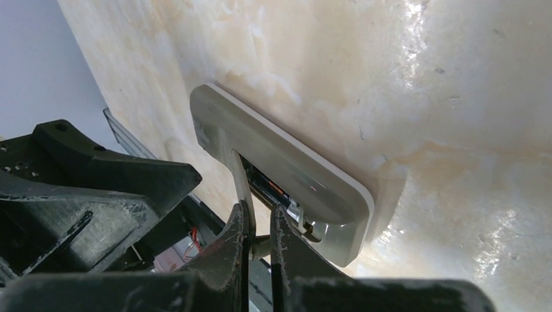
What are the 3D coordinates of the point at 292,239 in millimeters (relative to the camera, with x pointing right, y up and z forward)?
(5, -26, 98)

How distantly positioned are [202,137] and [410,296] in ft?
0.627

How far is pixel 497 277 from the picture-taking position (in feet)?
0.351

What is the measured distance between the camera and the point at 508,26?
7.4 cm

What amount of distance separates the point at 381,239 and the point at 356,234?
0.065ft

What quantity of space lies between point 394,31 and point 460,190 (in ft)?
0.179

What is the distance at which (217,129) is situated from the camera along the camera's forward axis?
0.189 meters

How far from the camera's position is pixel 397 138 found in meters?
0.112

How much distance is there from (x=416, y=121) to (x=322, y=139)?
48 mm

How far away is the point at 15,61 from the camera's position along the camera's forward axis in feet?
1.600

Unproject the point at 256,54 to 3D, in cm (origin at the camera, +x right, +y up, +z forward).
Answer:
(-0.9, 4.8, 15.3)

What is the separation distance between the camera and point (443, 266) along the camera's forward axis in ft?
0.407

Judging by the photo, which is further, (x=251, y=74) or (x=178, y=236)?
(x=178, y=236)

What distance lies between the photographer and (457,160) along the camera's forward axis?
3.89 inches

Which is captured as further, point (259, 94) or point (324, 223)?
point (259, 94)

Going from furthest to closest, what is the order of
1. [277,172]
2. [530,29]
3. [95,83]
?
[95,83]
[277,172]
[530,29]

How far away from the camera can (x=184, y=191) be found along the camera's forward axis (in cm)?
18.5

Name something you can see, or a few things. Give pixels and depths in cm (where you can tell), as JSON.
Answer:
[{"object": "thin grey battery cover", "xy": [240, 179]}, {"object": "dark battery", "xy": [273, 187], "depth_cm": 16.2}]
